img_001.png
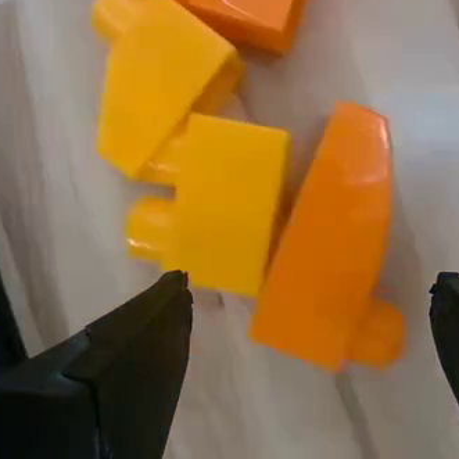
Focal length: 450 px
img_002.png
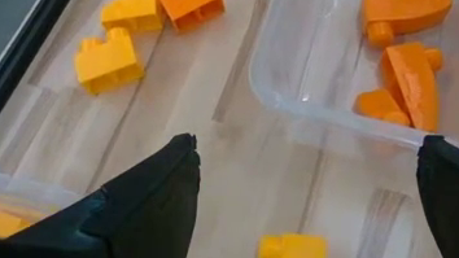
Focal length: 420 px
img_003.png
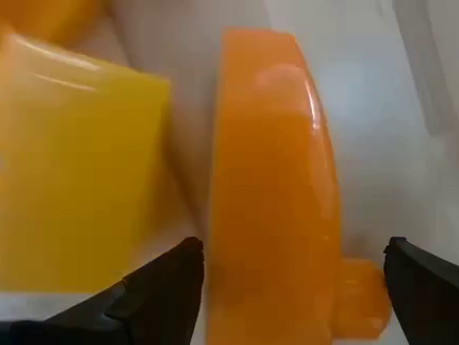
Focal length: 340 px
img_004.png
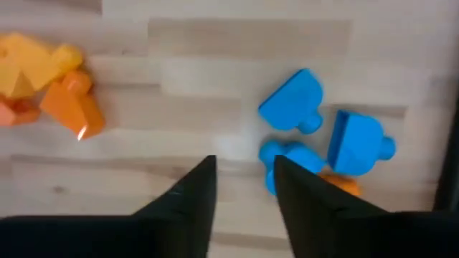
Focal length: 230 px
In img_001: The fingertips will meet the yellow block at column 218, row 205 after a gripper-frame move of 1.2 inches to the left, 0.0 inches up and 2.4 inches forward.
